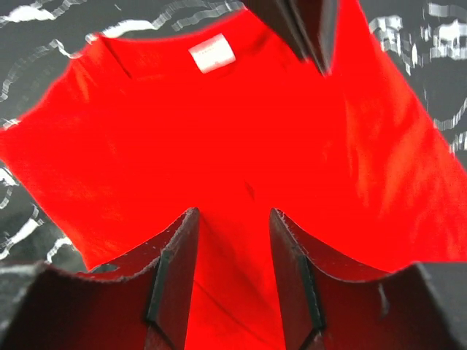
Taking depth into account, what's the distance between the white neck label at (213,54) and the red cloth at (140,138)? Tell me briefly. They're about 8 cm apart.
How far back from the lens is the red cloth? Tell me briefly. 19 cm.
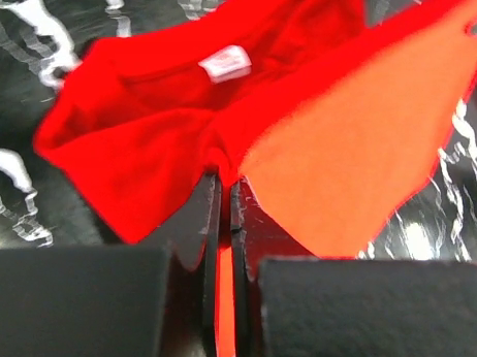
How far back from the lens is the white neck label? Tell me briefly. 25 cm.
